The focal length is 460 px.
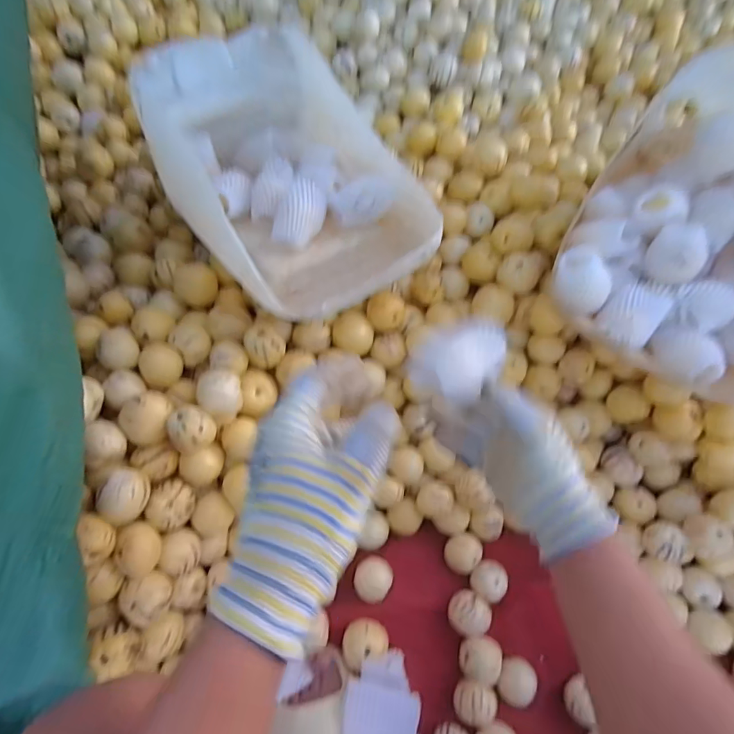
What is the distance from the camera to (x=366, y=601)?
672 mm

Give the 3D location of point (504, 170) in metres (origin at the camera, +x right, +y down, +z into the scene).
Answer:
(0.251, -0.358, 0.844)

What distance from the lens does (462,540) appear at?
0.704 meters

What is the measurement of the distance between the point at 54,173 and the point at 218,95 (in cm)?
45.2

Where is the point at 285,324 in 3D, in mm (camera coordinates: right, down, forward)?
(-124, -64, 688)

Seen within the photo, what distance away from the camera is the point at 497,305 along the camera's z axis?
0.729 m

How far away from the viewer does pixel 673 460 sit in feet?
2.419

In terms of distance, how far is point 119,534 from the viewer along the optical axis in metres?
0.528

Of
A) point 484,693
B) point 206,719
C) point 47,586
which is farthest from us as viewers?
point 484,693

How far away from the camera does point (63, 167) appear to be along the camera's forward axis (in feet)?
2.948

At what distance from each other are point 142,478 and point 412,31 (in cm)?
103.6

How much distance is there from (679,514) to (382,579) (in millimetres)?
475

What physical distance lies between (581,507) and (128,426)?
502 mm

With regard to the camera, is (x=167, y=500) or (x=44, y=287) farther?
(x=167, y=500)

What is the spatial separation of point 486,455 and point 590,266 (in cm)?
33.3

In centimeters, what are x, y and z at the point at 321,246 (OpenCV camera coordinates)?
(-6.7, -17.9, 67.6)

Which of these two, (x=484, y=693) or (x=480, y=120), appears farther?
(x=480, y=120)

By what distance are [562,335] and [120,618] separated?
729 mm

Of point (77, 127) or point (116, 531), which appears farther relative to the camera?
point (77, 127)

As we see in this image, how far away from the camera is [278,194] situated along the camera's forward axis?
26.03 inches

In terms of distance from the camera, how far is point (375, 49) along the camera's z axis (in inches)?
38.92

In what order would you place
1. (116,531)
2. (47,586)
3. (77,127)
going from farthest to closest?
(77,127), (116,531), (47,586)

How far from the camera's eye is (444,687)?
630mm
